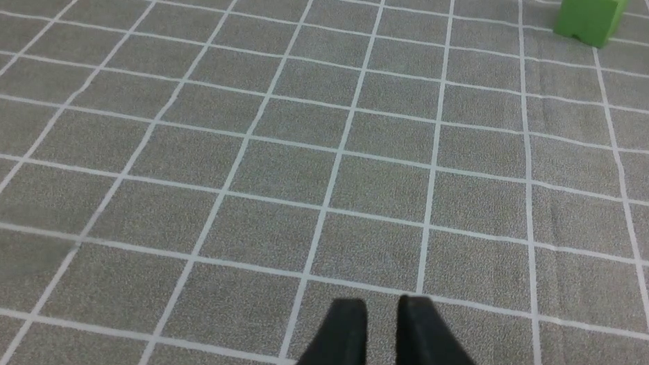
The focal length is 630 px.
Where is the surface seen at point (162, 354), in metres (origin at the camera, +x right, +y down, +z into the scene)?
(-0.060, 0.064, 0.237)

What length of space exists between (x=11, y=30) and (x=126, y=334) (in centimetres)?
23.4

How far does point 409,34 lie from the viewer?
1.335 ft

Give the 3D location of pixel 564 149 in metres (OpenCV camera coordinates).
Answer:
(0.129, -0.018, 0.332)

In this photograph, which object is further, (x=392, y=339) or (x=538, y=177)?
(x=538, y=177)

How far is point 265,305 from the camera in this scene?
25.4cm

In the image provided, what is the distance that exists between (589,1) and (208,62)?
24.1cm

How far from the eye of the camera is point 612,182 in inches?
12.38

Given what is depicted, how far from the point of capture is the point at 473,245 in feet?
0.921

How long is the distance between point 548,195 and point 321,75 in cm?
14.8

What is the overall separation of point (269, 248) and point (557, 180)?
150 mm

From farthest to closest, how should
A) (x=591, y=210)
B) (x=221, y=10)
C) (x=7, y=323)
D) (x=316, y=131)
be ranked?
(x=221, y=10) → (x=316, y=131) → (x=591, y=210) → (x=7, y=323)

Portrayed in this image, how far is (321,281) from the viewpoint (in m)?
0.264

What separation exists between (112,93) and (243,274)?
0.145 meters

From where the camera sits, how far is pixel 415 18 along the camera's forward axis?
1.385 ft

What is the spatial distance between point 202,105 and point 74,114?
6.4 cm

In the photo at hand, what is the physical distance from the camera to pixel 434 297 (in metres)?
0.260

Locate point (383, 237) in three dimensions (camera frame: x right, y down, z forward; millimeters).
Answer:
(27, 25, 282)

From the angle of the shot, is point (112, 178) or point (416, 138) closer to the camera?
point (112, 178)

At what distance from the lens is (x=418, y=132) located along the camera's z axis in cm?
33.6

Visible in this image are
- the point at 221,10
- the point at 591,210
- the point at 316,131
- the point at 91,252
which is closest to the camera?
the point at 91,252

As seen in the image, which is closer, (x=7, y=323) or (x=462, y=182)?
(x=7, y=323)

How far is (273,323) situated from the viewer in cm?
24.9
